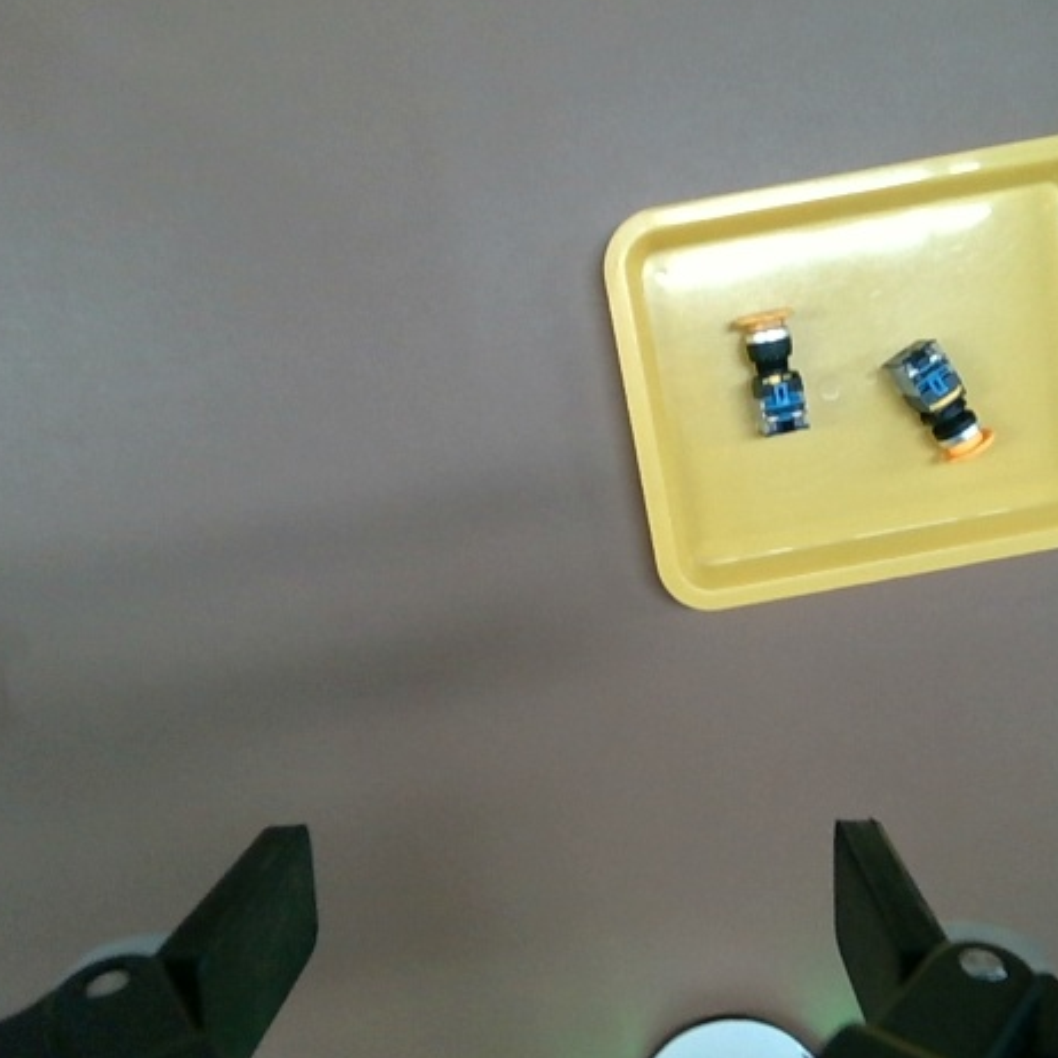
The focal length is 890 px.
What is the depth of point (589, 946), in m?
0.679
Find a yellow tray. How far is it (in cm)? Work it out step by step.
Location: (985, 250)
Opposite edges: (853, 175), (926, 571)
Apparent size = sqrt((926 - 853)^2 + (571 - 175)^2) = 403 px
True size ≈ 26.3 cm
Depth = focal length * true size / apparent size = 890 * 26.3 / 403 = 58.1 cm
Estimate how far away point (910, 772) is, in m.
0.656
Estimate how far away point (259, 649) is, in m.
0.623
